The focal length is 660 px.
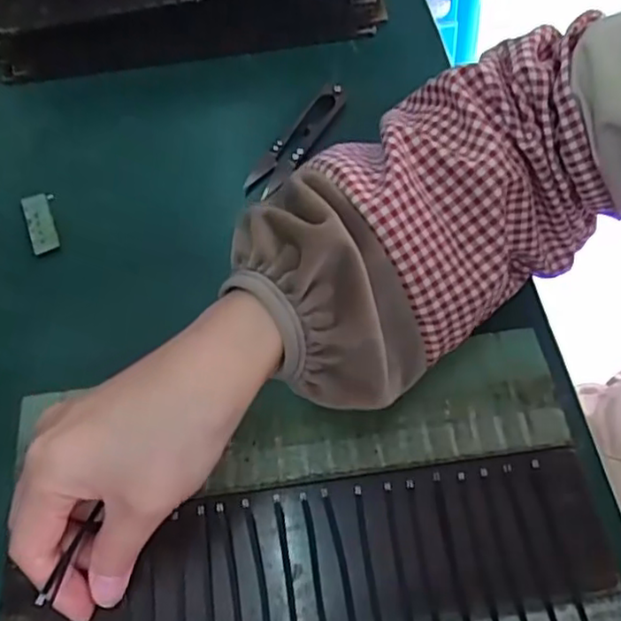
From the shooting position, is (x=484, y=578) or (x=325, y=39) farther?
(x=325, y=39)

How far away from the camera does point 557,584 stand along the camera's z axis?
11.20 inches

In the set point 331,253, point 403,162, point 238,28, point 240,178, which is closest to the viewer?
point 331,253

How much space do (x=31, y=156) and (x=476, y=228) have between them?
0.297 m

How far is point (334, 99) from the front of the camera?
1.451ft

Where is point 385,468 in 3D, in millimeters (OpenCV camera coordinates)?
(36, 76, 315)

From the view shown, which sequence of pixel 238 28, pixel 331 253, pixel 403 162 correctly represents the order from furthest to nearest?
pixel 238 28 > pixel 403 162 > pixel 331 253

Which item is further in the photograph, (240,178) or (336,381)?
(240,178)

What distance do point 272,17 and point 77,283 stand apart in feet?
0.744

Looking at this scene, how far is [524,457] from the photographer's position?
12.33 inches

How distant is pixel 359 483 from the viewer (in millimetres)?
310

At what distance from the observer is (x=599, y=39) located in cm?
30.3

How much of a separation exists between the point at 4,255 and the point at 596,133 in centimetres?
32.8

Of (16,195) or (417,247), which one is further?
(16,195)

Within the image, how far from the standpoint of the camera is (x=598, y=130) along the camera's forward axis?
11.57 inches

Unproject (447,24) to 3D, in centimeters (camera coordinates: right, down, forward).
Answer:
(28.7, -60.2, 138.5)

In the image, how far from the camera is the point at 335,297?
276 mm

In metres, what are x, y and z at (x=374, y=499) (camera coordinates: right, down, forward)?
(0.030, 0.088, 0.306)

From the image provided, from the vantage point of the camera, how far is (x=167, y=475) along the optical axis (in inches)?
10.05

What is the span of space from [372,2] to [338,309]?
0.292 meters

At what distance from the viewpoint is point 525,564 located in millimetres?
290

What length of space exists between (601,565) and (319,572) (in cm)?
12.4

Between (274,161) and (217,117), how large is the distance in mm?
55
